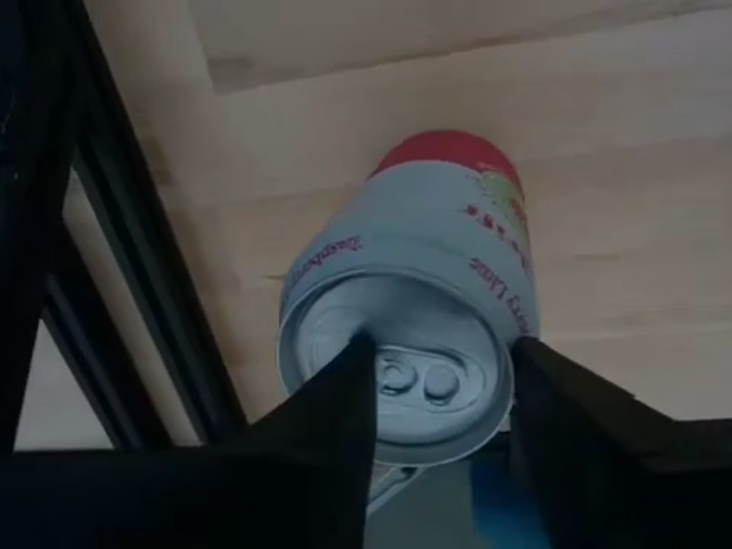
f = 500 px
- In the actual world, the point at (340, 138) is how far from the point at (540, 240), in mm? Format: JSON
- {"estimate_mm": 94}
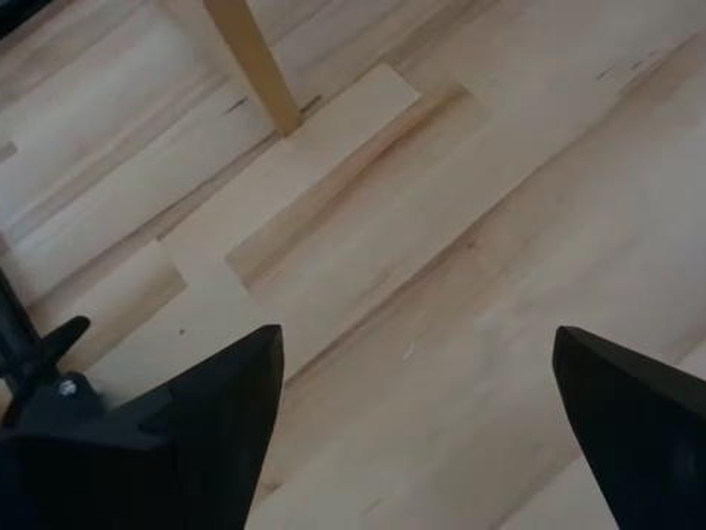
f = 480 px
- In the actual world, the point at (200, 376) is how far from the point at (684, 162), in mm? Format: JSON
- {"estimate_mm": 317}
